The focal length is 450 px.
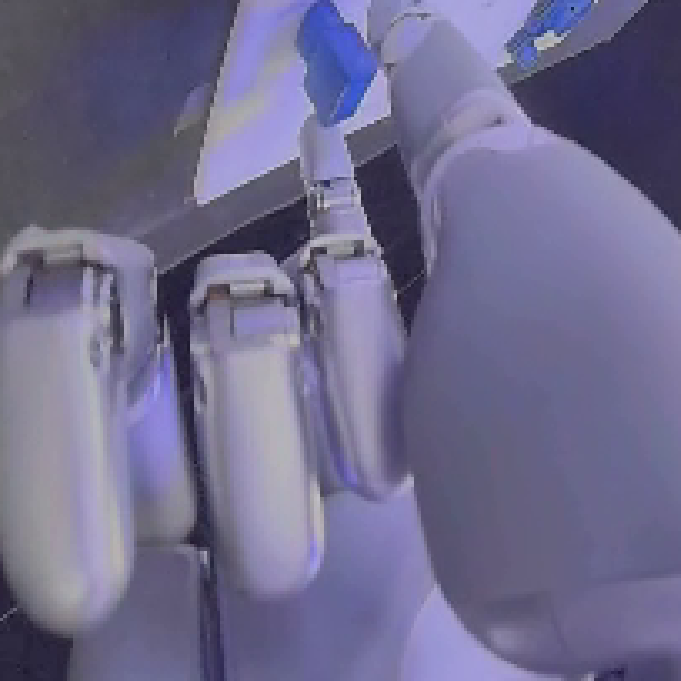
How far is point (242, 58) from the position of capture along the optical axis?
0.393ft

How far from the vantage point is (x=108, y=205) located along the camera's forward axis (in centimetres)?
15.0

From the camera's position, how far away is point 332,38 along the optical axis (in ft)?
0.373

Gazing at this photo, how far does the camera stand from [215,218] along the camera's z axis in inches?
8.96

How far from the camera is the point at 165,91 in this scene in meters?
0.120

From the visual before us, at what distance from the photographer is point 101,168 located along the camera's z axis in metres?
0.131
